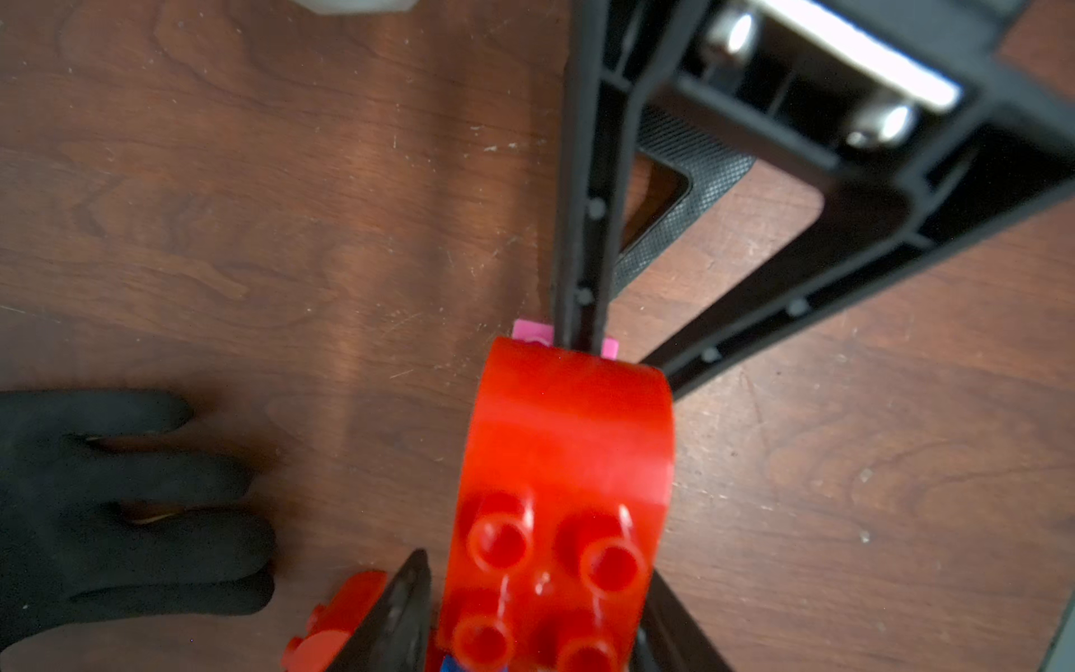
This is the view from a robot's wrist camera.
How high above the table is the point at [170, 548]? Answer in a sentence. Its height is 23 millimetres.
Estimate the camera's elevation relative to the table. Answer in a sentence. The camera is at 154 millimetres.
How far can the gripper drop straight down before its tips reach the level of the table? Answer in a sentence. The drop is 66 millimetres.
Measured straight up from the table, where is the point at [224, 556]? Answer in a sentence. Its height is 23 millimetres.
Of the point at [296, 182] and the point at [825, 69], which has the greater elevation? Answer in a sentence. The point at [825, 69] is higher.
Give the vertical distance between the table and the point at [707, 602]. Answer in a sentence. Its height is 0 millimetres.
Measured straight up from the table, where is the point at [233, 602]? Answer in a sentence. Its height is 19 millimetres.
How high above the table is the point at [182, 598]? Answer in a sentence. It's 20 millimetres up.
